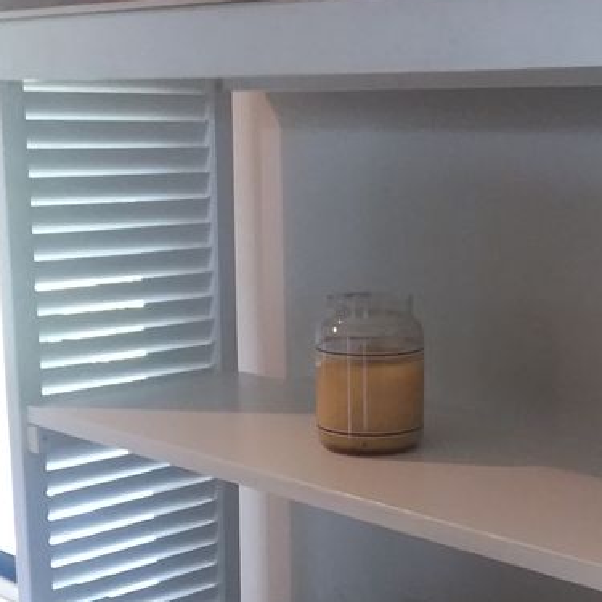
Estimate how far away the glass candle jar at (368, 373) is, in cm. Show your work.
Opposite edges: (368, 292), (368, 455)
Physical span ≈ 14.5 cm
Span in the image = 455 - 292 = 163 px
Focal length ≈ 1250 px
Distance = focal length · physical span / span in the image = 1250 · 14.5 / 163 = 111.2 cm
